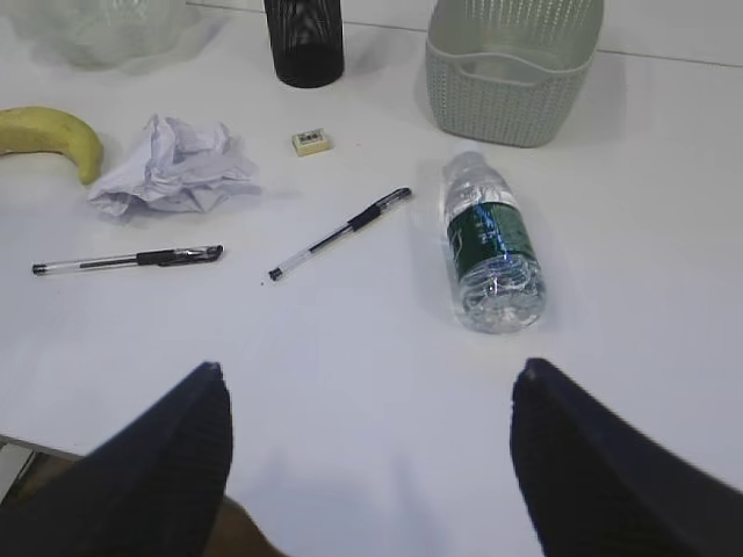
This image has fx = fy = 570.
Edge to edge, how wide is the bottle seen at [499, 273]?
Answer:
Roughly 2.2 inches.
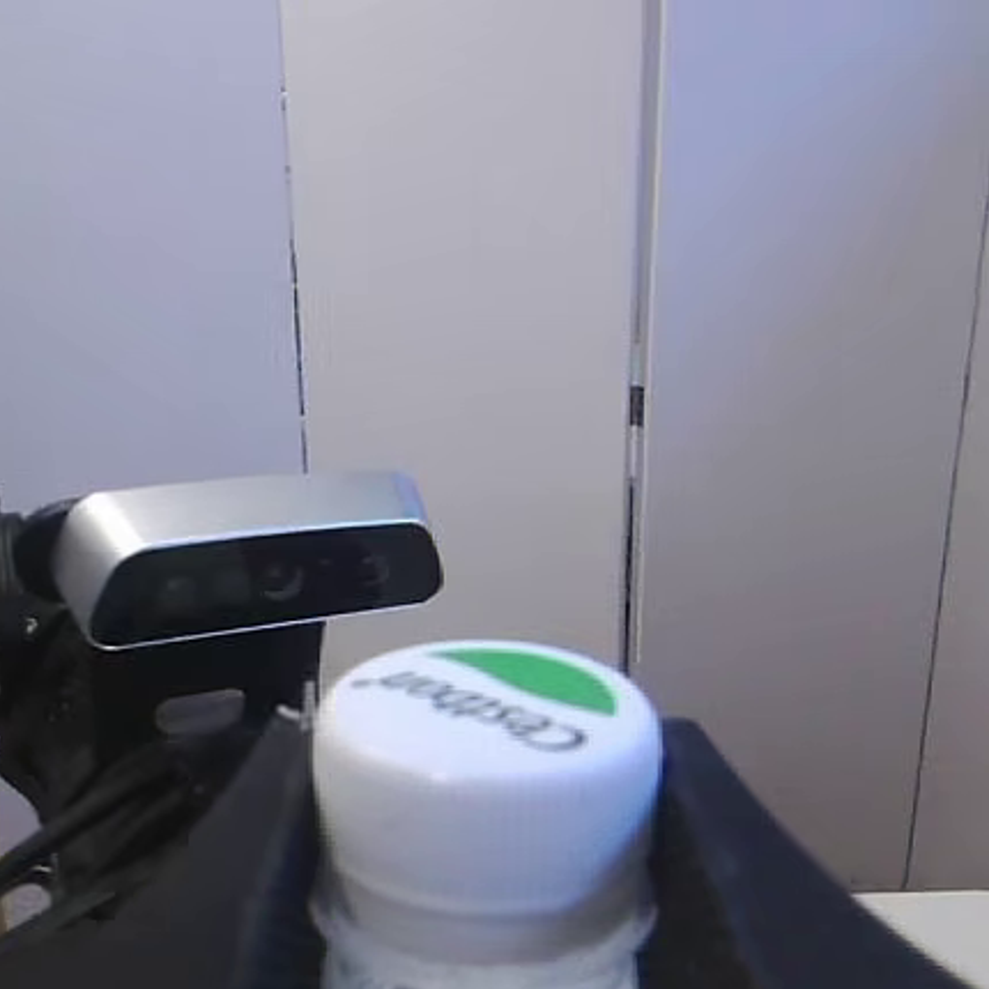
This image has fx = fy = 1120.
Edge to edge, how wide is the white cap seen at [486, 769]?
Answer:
Roughly 1.1 inches.
